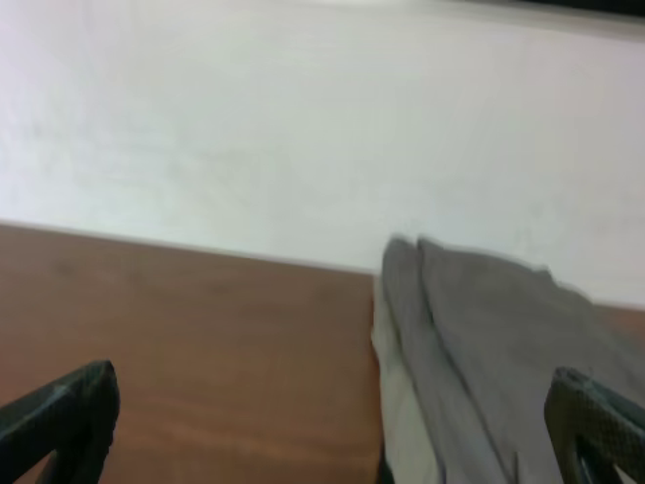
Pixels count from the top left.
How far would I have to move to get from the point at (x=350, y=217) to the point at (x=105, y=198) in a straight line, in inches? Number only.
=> 14.0
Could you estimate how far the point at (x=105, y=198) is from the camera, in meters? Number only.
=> 0.639
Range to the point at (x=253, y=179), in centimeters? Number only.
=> 61.3
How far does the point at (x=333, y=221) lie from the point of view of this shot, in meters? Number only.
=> 0.626
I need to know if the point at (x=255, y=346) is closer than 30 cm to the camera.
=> No.
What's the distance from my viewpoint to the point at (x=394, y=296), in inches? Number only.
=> 18.4
